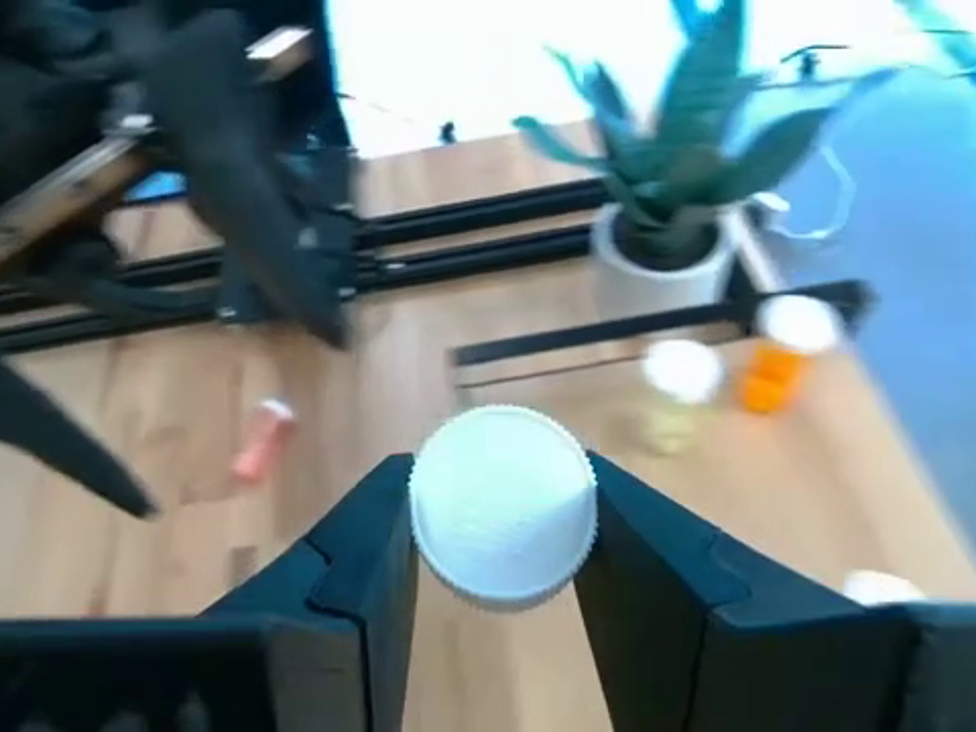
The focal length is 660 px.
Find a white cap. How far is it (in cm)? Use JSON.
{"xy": [505, 484], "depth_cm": 9.1}
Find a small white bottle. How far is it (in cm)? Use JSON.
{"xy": [680, 364], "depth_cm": 27.0}
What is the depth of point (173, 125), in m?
0.150
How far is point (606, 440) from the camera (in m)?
0.318
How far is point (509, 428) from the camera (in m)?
0.094
